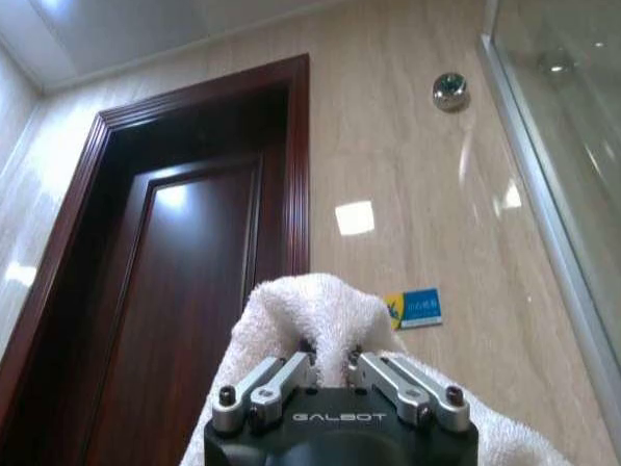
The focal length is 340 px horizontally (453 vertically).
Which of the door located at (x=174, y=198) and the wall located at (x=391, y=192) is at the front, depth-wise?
The wall.
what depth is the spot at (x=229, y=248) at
1.010 m.
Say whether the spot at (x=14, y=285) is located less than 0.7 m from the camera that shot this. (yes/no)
No.
